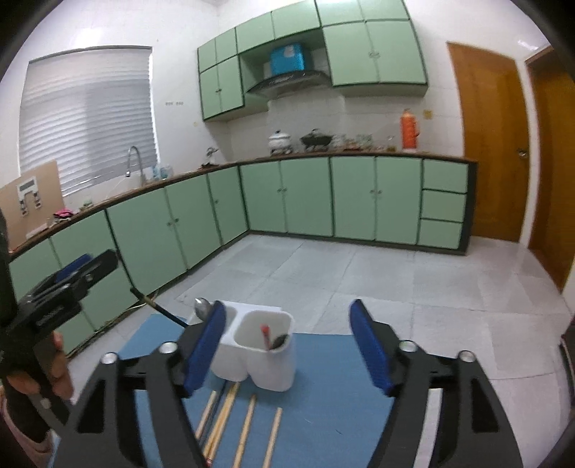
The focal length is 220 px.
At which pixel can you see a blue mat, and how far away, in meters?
(323, 414), 0.245 meters

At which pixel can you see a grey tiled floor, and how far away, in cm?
[395,281], 130.6 cm

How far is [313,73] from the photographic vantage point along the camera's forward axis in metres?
1.440

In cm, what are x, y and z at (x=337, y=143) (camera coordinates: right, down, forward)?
(42.0, -84.8, 169.1)

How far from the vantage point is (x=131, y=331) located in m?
1.068

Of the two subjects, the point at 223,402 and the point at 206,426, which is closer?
the point at 206,426

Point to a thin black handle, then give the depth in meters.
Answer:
[158, 310], 0.244 meters

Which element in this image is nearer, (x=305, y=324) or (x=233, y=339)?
(x=233, y=339)

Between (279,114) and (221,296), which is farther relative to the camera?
(279,114)

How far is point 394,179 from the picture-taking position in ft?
4.823

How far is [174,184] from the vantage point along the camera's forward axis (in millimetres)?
1461

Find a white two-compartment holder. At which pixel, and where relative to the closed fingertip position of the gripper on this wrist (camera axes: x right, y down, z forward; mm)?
(266, 374), offset (-30, 141, 134)

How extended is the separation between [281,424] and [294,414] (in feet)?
0.082

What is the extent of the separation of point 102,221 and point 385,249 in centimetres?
209.1

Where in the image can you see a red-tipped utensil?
(266, 335)

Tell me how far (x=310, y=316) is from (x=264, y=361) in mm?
944

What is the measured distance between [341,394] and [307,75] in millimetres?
2050

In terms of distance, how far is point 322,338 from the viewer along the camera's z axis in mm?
388

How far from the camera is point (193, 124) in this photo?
2.064 meters

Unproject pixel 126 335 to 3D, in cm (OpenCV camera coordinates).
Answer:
(-101.9, 57.2, 103.4)

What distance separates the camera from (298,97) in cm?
200.5

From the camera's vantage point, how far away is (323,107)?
1952mm

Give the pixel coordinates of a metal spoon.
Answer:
(203,308)
